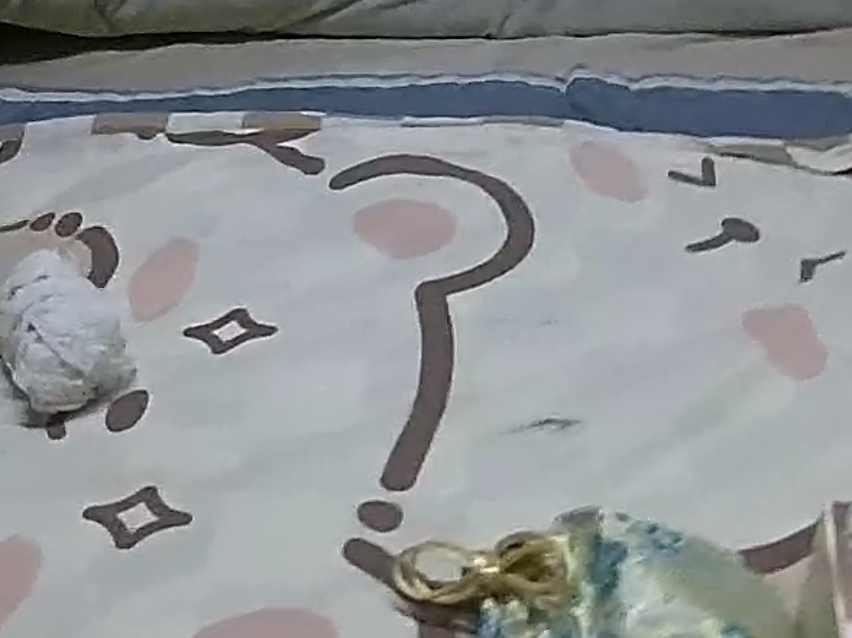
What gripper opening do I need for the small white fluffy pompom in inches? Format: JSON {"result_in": 1.9}
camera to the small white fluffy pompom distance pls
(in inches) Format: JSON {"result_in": 15.2}
